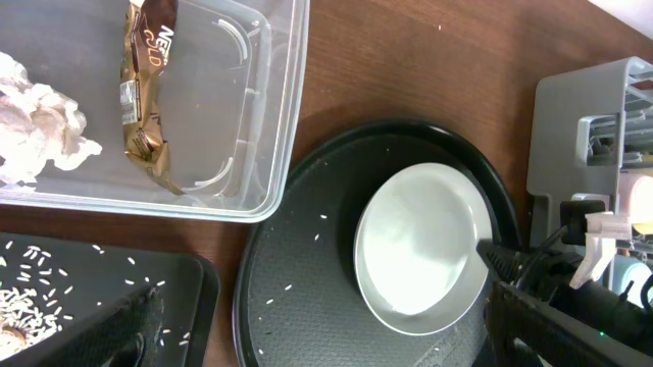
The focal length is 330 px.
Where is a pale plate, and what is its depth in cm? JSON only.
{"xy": [424, 224], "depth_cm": 37.9}
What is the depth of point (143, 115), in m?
0.238
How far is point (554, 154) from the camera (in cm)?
43.0
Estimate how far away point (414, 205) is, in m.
0.373
